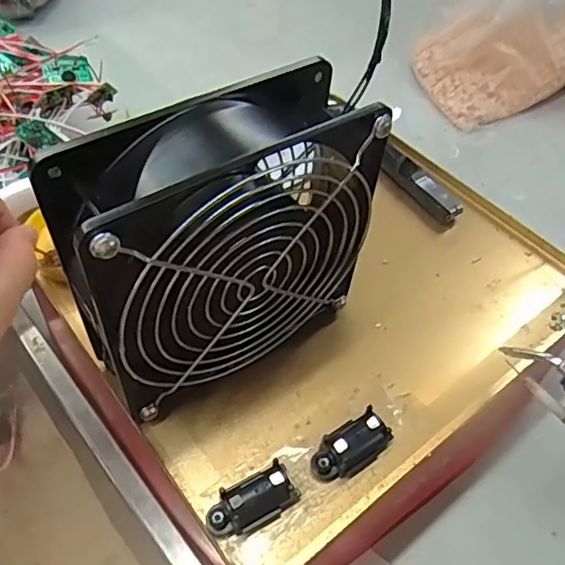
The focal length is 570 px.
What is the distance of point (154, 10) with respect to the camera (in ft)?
1.927

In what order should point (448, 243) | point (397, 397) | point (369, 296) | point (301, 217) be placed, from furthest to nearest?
1. point (448, 243)
2. point (369, 296)
3. point (397, 397)
4. point (301, 217)

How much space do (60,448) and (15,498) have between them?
0.099 feet

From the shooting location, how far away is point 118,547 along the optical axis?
26.9cm

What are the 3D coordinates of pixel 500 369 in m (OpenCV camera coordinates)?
(0.100, 0.040, 0.260)

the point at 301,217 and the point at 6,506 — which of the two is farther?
the point at 6,506

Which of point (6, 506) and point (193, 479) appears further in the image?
point (6, 506)

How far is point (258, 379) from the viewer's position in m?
0.263

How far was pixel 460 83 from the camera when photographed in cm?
50.6

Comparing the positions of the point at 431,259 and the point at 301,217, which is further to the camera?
the point at 431,259

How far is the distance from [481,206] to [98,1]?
0.491 meters

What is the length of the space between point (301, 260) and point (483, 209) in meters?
0.142

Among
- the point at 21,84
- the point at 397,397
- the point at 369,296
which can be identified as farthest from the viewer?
the point at 21,84

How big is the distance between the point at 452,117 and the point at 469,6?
0.361 ft

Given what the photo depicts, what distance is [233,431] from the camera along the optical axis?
9.72 inches

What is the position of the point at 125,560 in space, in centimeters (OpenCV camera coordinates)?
(-7.3, 13.0, 26.5)

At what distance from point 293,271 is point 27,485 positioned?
0.571ft

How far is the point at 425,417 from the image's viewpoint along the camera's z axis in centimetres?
25.3

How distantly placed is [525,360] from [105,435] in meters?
0.204

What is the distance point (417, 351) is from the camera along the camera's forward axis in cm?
27.4

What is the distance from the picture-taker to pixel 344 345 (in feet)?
0.917

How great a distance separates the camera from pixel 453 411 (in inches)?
10.00

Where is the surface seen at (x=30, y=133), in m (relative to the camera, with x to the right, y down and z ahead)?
(-0.151, -0.089, 0.338)
